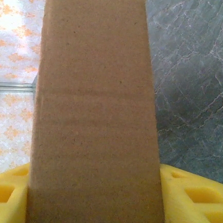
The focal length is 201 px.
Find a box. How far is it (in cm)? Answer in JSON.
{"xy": [96, 110], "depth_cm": 8.0}
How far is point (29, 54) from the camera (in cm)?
67.1
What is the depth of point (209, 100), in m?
0.204
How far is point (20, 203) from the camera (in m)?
0.061
